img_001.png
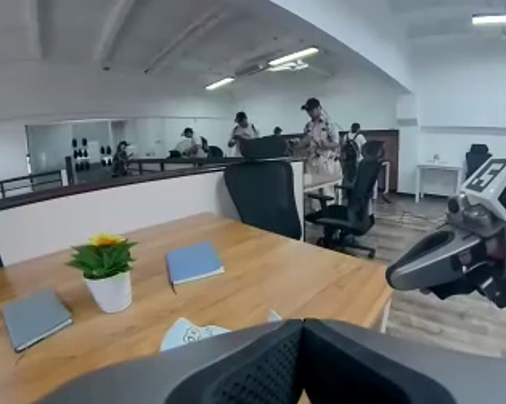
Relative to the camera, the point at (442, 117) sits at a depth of 3.3 m.
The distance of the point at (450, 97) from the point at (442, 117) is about 0.4 m.
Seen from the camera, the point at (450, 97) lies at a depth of 3.1 m.
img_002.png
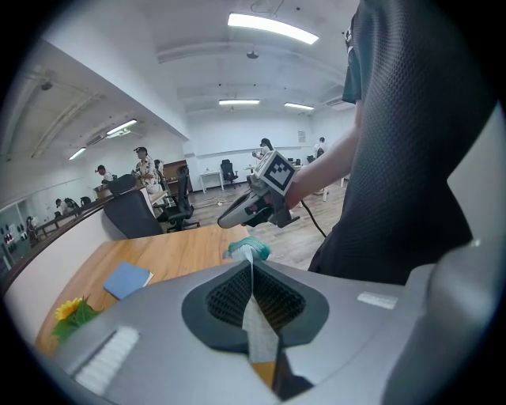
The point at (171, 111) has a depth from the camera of 2.1 m.
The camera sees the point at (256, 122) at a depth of 4.1 m.
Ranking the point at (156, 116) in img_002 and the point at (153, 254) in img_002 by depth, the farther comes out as the point at (156, 116) in img_002.
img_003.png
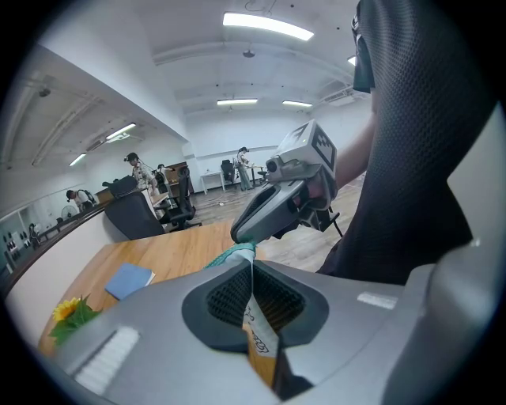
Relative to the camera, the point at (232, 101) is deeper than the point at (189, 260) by 2.5 m.
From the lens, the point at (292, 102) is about 3.3 m away.
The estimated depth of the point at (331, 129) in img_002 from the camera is 3.8 m.
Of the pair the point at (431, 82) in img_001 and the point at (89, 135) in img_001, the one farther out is the point at (89, 135) in img_001.
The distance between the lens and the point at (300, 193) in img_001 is 1.8 m.
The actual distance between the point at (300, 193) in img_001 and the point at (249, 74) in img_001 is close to 4.7 m.
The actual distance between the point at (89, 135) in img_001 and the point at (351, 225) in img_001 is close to 5.9 m.
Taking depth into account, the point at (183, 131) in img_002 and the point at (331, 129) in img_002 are 5.3 m apart.
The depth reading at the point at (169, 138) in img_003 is 3.5 m.
